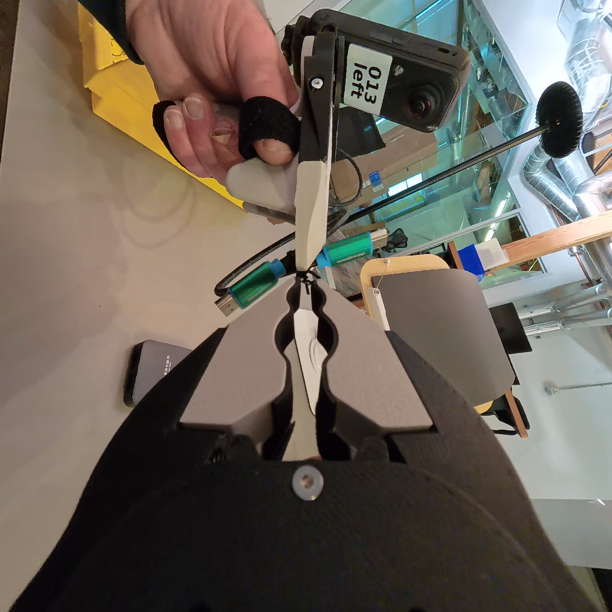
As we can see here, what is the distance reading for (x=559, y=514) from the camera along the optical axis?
144.49 inches

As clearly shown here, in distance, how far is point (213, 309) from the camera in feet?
1.158

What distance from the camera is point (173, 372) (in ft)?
0.252

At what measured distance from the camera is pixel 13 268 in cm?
19.0

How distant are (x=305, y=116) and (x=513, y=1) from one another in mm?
4607

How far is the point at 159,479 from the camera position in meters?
0.053

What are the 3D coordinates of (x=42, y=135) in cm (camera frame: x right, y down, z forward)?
(-23.9, -15.4, 23.3)

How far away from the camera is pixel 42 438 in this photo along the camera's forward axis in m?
0.177

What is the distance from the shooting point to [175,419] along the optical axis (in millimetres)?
64

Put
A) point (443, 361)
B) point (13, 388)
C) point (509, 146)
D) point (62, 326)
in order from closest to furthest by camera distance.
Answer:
1. point (13, 388)
2. point (62, 326)
3. point (443, 361)
4. point (509, 146)

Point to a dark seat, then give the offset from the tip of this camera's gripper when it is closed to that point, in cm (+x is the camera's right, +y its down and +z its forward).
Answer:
(448, 330), offset (29.5, 6.6, 38.1)

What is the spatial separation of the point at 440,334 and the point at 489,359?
0.155 m

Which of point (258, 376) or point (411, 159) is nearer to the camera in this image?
point (258, 376)

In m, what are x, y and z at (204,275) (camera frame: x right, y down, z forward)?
(-0.141, -0.042, 0.356)

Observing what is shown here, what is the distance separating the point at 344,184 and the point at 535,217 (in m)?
2.600

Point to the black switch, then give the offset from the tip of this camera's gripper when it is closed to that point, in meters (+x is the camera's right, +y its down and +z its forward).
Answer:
[155,367], offset (-0.145, 0.074, 0.094)

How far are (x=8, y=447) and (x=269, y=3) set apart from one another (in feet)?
18.956

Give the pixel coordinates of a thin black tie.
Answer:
(306,281)

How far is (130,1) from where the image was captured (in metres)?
0.144

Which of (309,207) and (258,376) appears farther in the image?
(309,207)
